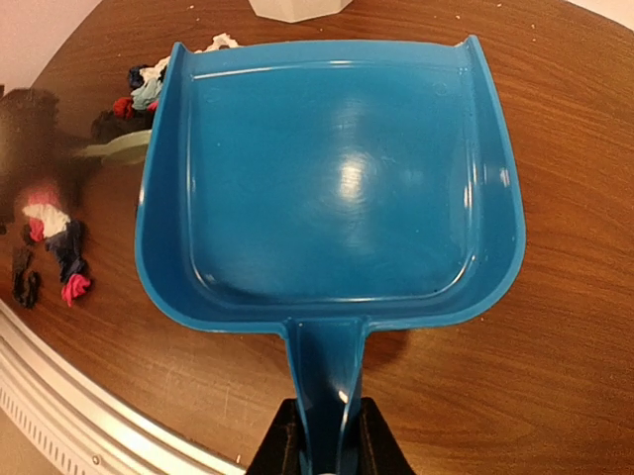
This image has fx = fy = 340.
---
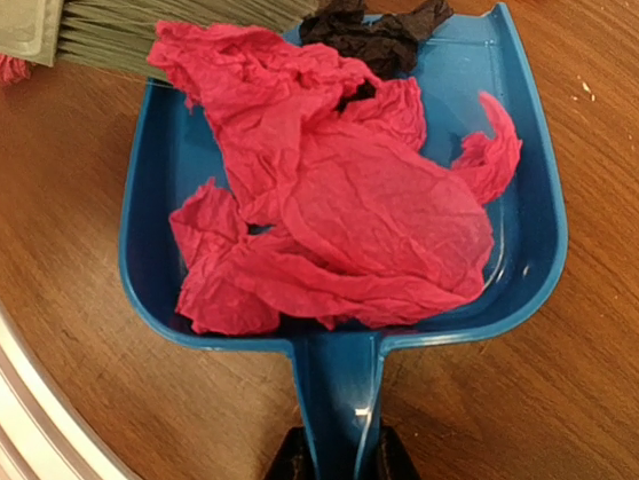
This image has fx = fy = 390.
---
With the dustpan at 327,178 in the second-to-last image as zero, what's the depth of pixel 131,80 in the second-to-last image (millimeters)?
Roughly 254 mm
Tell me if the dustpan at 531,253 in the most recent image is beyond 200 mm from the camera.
Nope
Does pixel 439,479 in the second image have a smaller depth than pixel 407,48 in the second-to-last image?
Yep
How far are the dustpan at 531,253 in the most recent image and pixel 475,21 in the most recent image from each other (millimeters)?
Roughly 81 mm
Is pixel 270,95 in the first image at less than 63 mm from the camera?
Nope
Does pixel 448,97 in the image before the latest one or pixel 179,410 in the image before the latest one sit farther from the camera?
Pixel 179,410 in the image before the latest one
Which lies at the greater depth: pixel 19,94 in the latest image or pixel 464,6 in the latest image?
Pixel 19,94 in the latest image
